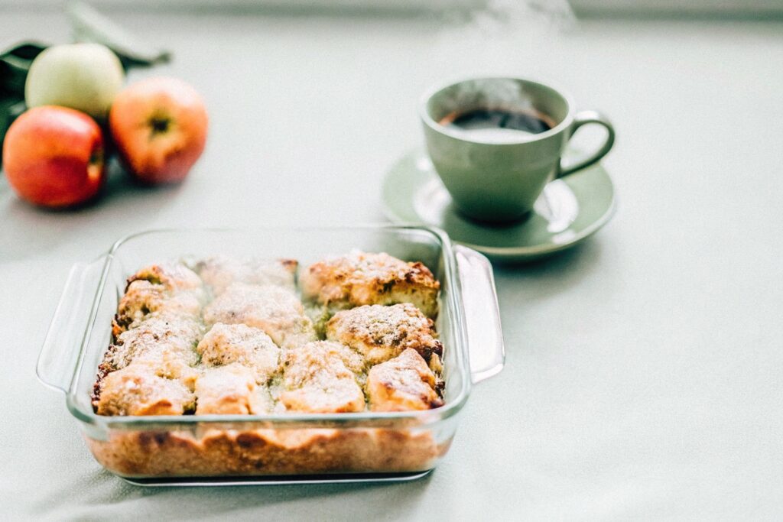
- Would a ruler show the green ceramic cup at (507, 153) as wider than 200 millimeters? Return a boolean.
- false
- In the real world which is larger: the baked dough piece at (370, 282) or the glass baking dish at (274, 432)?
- Probably the glass baking dish.
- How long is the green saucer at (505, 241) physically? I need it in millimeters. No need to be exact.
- 152 millimeters or so.
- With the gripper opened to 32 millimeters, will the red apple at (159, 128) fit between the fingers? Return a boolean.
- false
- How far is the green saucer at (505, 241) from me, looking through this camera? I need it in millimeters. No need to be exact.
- I'd estimate 712 millimeters.
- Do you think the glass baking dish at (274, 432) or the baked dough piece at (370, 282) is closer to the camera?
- the glass baking dish
